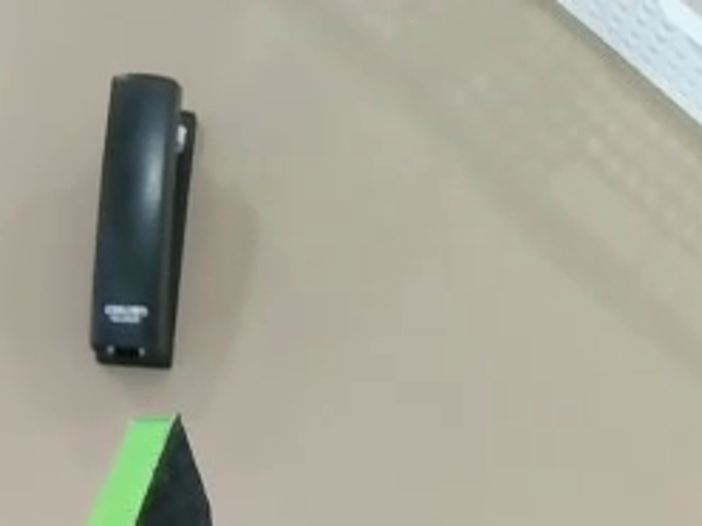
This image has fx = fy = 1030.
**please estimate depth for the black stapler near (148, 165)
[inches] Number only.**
15.9

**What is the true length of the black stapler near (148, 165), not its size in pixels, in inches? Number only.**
4.6

